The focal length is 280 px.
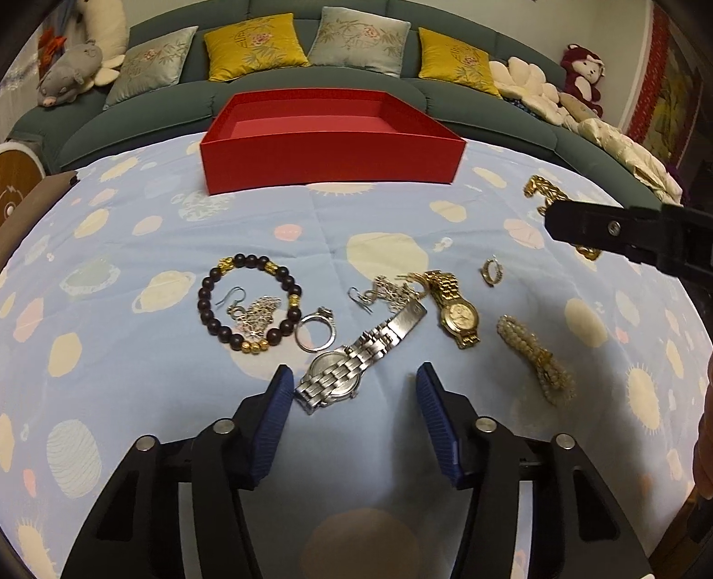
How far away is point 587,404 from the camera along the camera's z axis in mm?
122

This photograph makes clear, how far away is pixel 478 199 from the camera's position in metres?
0.258

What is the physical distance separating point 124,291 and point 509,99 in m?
1.586

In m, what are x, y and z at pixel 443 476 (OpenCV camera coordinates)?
(0.038, 0.080, 0.098)

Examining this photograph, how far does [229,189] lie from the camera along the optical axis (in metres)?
0.214

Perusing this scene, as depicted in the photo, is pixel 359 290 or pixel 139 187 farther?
pixel 139 187

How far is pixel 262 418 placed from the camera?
8.1 centimetres

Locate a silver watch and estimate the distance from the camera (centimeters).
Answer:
(356, 356), 12.9 centimeters

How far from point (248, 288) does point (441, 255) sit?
0.421ft

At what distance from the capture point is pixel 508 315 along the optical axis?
16.1 centimetres

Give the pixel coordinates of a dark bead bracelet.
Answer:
(249, 310)

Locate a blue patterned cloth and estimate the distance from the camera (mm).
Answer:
[219, 223], 189 mm

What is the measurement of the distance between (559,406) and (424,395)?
93 mm

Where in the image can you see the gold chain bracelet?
(545, 189)

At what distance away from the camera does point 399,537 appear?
7.9 cm

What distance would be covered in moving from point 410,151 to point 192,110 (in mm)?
823

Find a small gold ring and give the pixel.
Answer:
(491, 271)

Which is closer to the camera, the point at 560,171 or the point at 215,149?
the point at 215,149

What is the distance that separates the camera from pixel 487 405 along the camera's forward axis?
0.122 metres

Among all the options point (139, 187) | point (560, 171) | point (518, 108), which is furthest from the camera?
point (518, 108)

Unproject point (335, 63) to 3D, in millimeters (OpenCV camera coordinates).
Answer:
(-89, -979, 930)

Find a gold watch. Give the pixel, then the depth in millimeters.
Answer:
(454,308), 151 millimeters

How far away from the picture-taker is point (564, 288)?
7.40 inches
